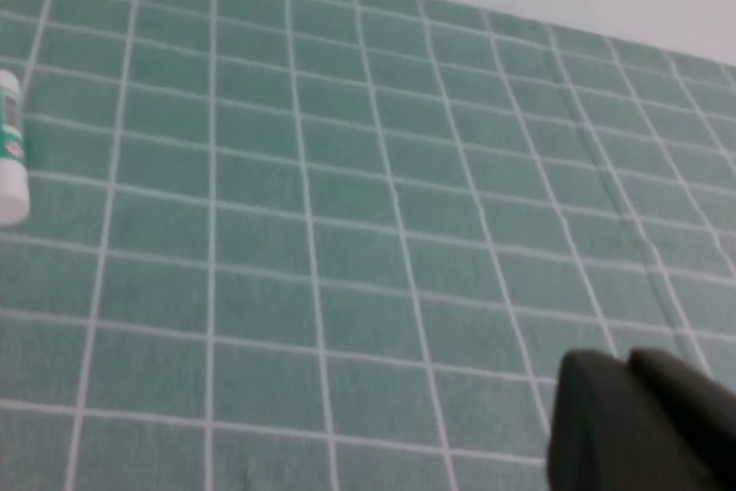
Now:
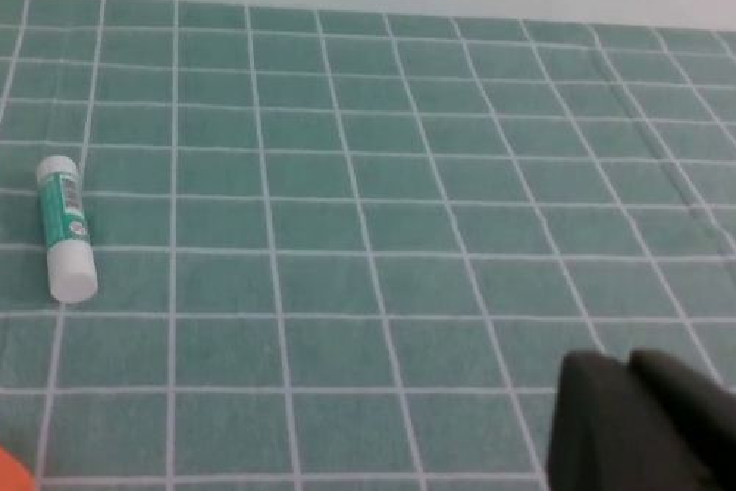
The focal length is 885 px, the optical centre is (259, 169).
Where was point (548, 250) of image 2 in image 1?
[482, 238]
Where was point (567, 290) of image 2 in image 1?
[494, 278]
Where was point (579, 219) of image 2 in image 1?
[514, 212]
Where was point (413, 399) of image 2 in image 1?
[333, 362]
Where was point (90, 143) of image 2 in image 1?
[36, 63]
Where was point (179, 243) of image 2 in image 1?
[119, 179]
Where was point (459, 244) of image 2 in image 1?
[397, 220]
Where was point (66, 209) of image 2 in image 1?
[4, 127]
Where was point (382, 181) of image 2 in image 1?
[330, 147]
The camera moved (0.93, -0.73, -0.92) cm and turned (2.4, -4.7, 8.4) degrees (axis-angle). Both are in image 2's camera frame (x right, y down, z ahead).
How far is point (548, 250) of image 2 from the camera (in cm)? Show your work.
In image 1: (482, 238)
Lens distortion: small
Corrected for the turn = (482, 238) rotated by (-2.4, 4.7, -8.4) degrees = (572, 238)
Shift in x = 572 - 548 = 24 px
Pixels from centre = 572 - 259 = 313 px
Depth = (focal length · move right - pixels from centre · move ahead) / shift = (885 · 0.93 - 313 · (-0.92)) / 24 = (823.05 - (-287.96)) / 24 = 1111.01 / 24 = 46.3 cm
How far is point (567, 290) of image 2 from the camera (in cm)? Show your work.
In image 1: (494, 278)
Lens distortion: small
Corrected for the turn = (494, 278) rotated by (-2.4, 4.7, -8.4) degrees = (592, 277)
Shift in x = 592 - 567 = 25 px
Pixels from centre = 592 - 259 = 333 px
Depth = (focal length · move right - pixels from centre · move ahead) / shift = (885 · 0.93 - 333 · (-0.92)) / 25 = (823.05 - (-306.36)) / 25 = 1129.41 / 25 = 45.2 cm
